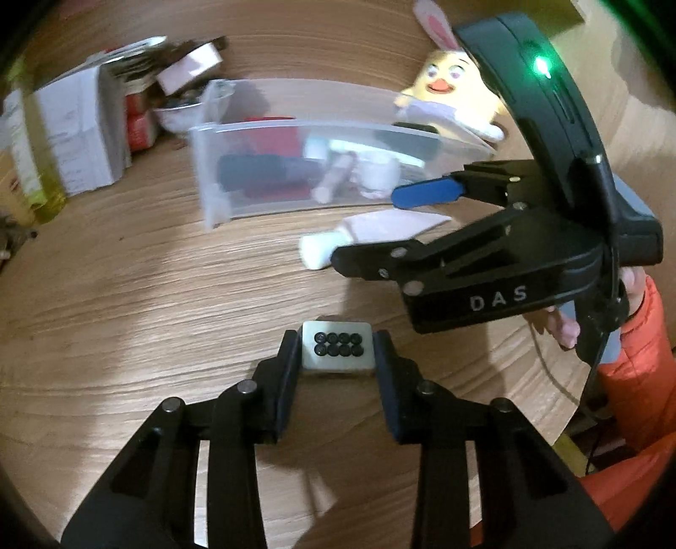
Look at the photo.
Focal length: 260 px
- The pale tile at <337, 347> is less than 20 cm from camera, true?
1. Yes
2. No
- 1.
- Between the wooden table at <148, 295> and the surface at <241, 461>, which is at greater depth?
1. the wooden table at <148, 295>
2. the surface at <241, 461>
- 1.
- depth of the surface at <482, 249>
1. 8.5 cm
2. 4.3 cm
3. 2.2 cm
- 1.
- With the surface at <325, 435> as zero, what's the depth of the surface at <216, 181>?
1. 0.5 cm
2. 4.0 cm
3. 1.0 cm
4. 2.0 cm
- 2.
